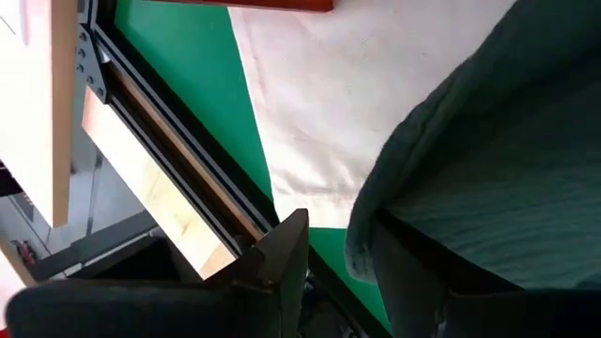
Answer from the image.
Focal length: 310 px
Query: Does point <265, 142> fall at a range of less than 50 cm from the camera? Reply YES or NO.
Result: YES
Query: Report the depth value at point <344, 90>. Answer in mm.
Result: 209 mm
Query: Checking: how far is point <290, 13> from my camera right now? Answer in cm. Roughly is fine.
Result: 21 cm
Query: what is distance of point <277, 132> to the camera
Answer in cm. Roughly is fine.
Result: 25 cm
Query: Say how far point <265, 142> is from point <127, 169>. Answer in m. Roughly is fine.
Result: 0.27 m
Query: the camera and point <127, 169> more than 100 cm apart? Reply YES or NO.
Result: NO
